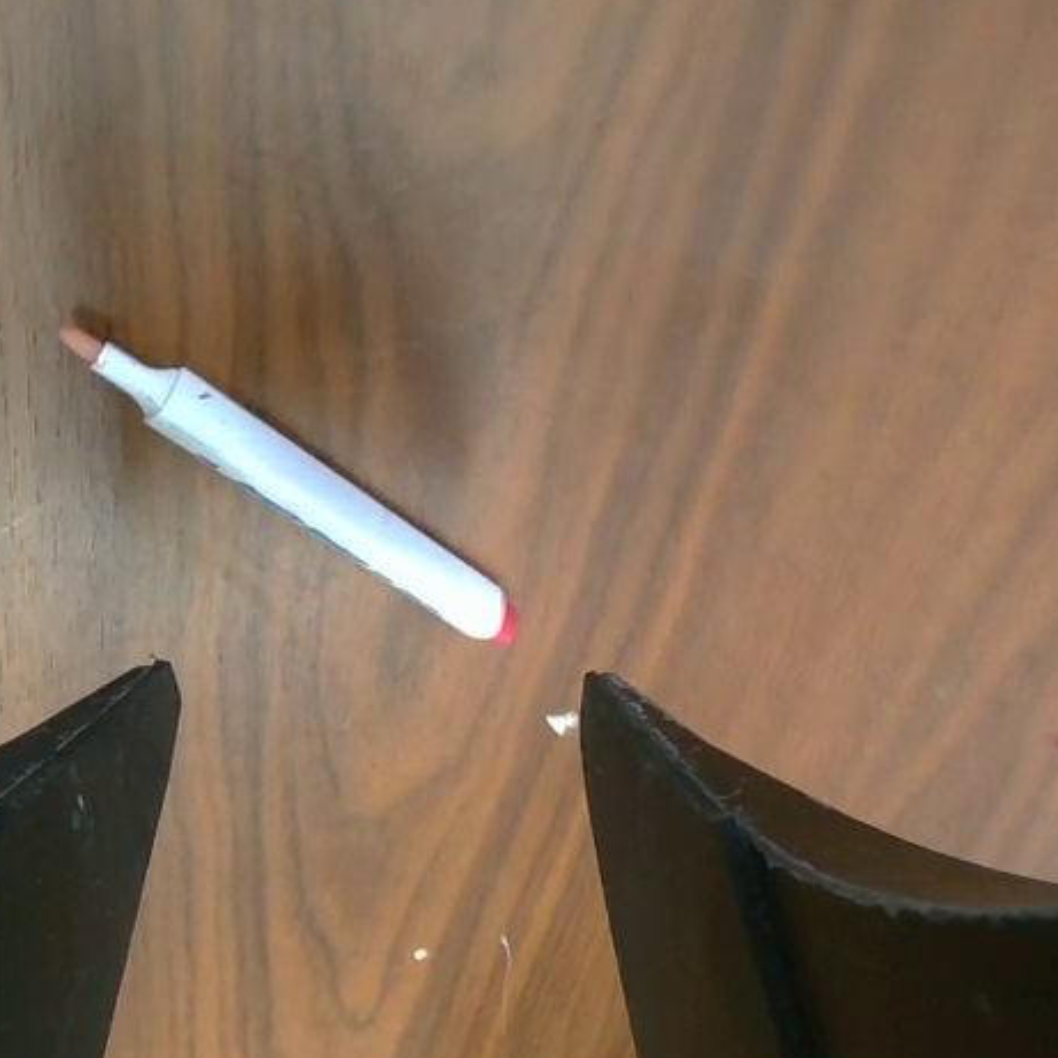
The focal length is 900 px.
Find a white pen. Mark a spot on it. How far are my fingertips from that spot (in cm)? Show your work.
Where the fingertips would meet: at (373, 694), depth ≈ 14.8 cm
White pen: at (187, 411), depth ≈ 16.7 cm
Ahead = object depth − fingertip depth = 16.7 − 14.8 = 1.9 cm
Right of the fingertips ≈ -3.6 cm
Down from the fingertips ≈ -5.0 cm
Straight-line distance = √(ahead² + right² + down²) = √(1.9² + (-3.6)² + (-5.0)²) = 6.4 cm
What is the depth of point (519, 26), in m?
0.158
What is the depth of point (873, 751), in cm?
26.9
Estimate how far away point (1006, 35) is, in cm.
18.0
